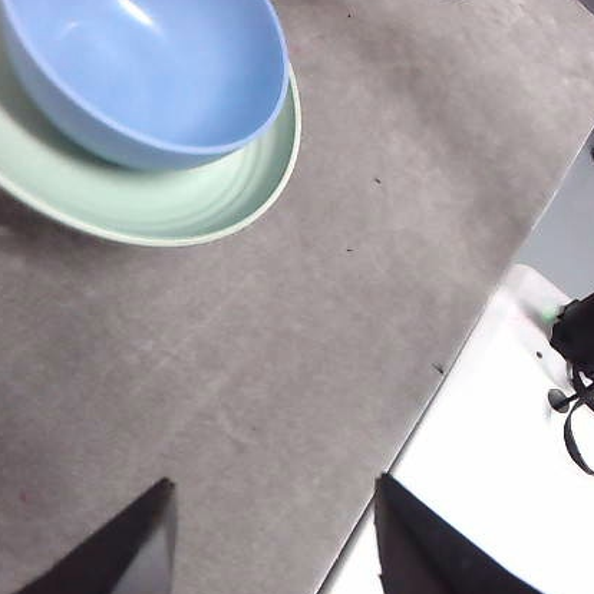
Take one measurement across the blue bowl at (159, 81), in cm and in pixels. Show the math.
Physical size: about 14.5 cm
Edges: (22, 81), (287, 81)
Size in the image = 287 - 22 = 265 px
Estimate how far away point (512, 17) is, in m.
0.731
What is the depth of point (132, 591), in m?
0.094
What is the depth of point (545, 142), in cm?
64.6
